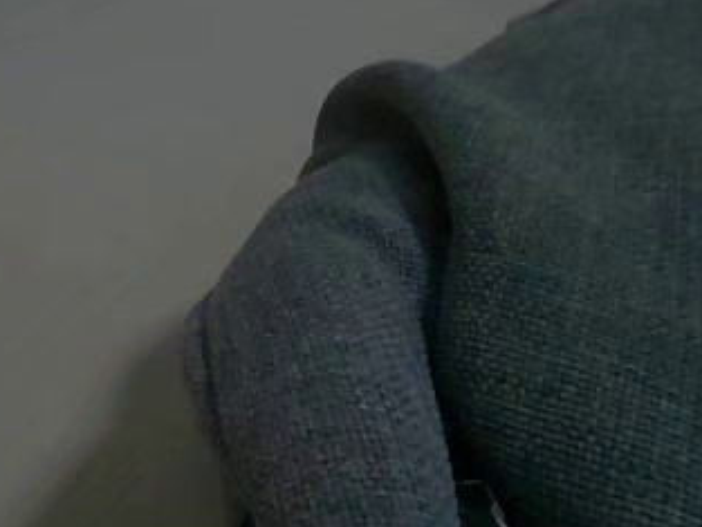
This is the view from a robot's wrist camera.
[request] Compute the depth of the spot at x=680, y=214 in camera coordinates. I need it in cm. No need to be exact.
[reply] 10 centimeters
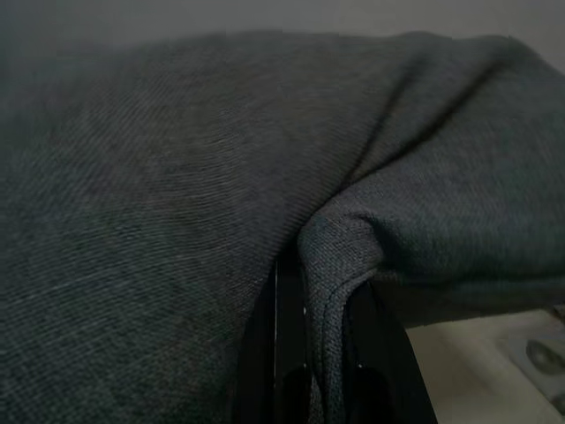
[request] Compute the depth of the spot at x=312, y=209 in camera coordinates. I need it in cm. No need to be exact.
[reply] 9 centimeters
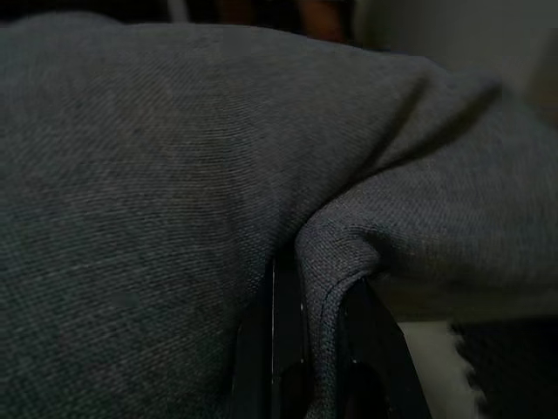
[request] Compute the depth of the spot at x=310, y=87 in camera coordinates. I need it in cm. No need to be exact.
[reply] 10 centimeters
